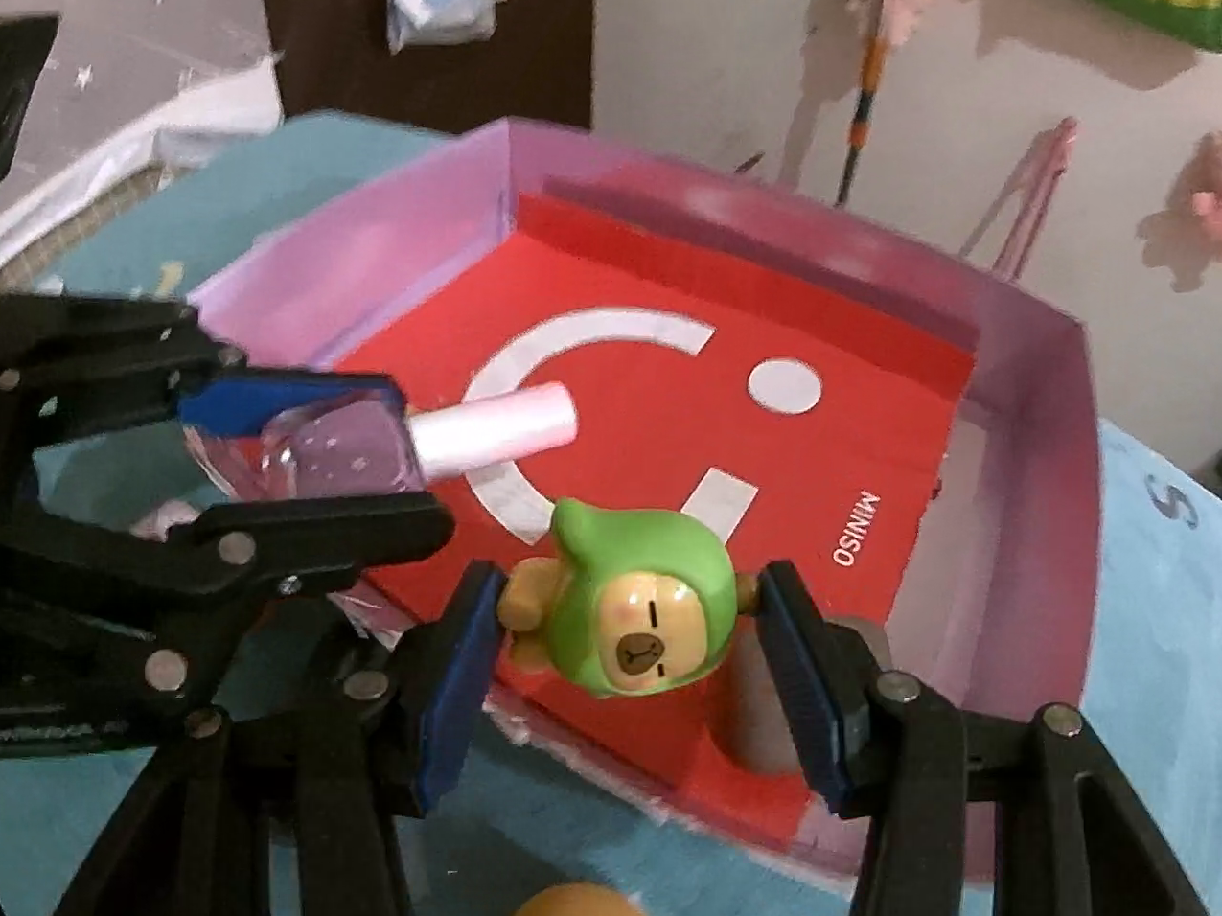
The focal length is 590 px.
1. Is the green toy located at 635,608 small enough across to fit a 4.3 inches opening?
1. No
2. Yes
2
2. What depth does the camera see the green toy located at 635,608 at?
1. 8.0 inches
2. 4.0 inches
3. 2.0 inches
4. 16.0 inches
2
